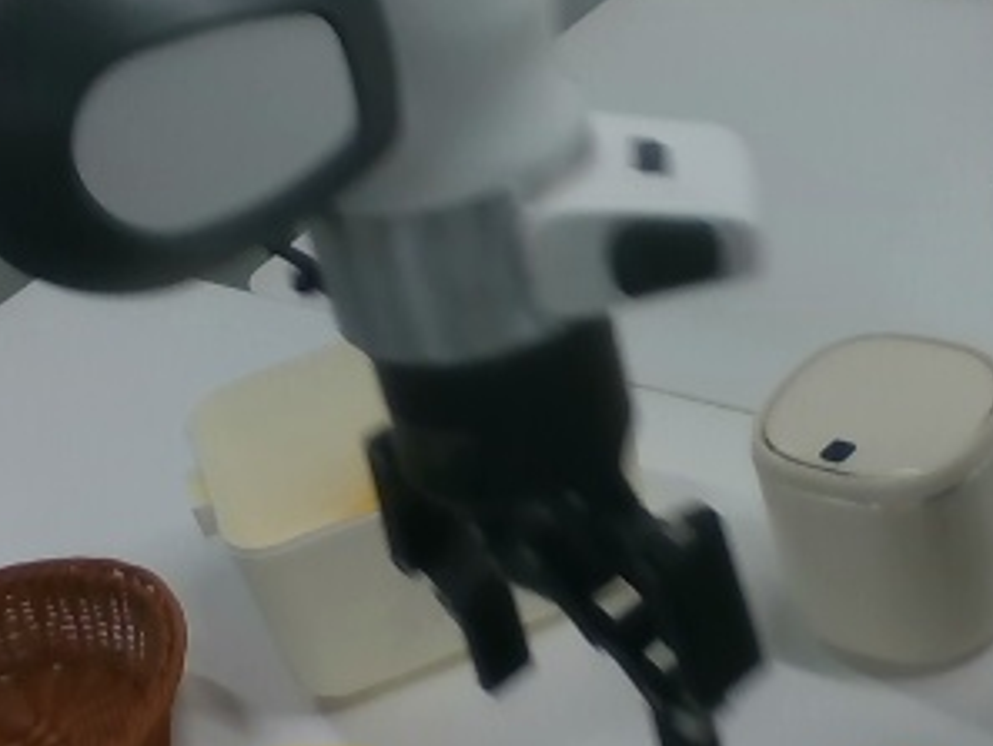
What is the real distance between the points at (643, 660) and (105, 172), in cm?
23.8
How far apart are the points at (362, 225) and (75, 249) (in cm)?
8.9
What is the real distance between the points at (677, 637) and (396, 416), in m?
0.106
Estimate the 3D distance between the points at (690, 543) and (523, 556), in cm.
5.9
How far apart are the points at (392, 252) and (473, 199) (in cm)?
2.7
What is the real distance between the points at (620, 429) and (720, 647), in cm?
7.4
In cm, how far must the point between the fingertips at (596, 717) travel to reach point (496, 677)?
4.4
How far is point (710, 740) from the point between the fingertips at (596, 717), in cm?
5.6
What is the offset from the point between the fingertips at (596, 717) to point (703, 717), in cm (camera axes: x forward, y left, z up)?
-5.1, -3.3, 0.9
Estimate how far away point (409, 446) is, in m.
0.604
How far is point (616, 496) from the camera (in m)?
0.612
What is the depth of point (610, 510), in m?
0.613
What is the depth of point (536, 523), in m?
0.625
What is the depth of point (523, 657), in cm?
71.9
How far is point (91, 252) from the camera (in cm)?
48.7
